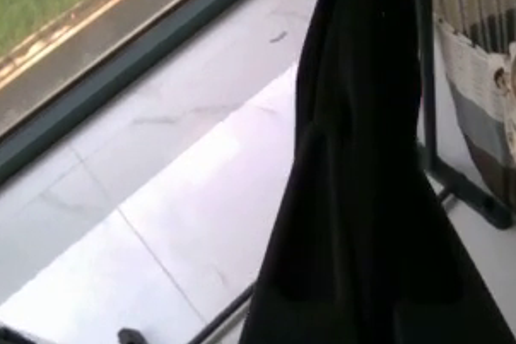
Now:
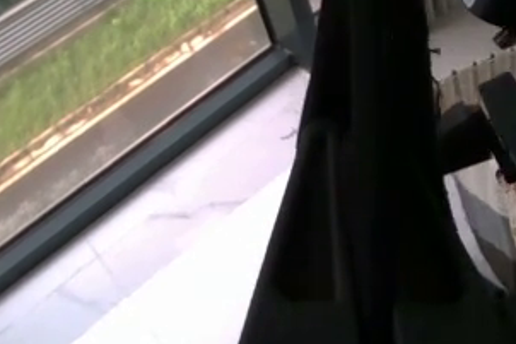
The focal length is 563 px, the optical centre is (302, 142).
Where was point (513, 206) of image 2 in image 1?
[510, 109]
